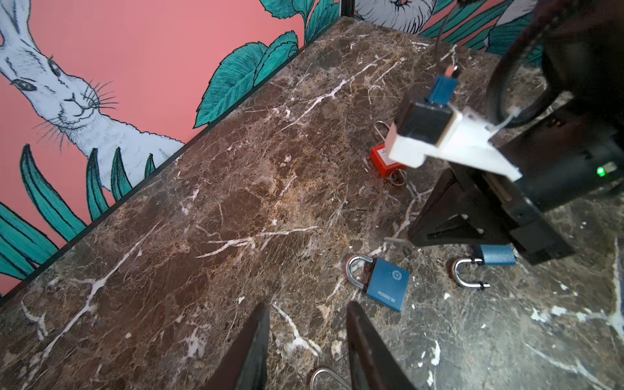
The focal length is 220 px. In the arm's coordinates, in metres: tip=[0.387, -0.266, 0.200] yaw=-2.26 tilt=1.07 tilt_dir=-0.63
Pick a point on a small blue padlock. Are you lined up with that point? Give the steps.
Small blue padlock: at (386, 289)
Where the gripper would land, going straight down: (319, 336)
Gap right in the picture ≈ 0.079 m
Gap up in the picture ≈ 0.041 m
Picture right, in the arm's axes = (cos(yaw), sin(yaw)) = (cos(-2.26), sin(-2.26)) = (-0.636, -0.772)
Picture up, in the arm's axes = (-sin(yaw), cos(yaw)) = (0.772, -0.636)
Move = gap right * picture right + gap up * picture up = 0.079 * (-0.636, -0.772) + 0.041 * (0.772, -0.636) = (-0.019, -0.087) m
New position = tip + move = (0.387, -0.266) + (-0.019, -0.087) = (0.368, -0.353) m
Length of the move = sqrt((-0.019)^2 + (-0.087)^2) = 0.089 m
Lined up (within 0.02 m)? 0.089 >= 0.02, so no
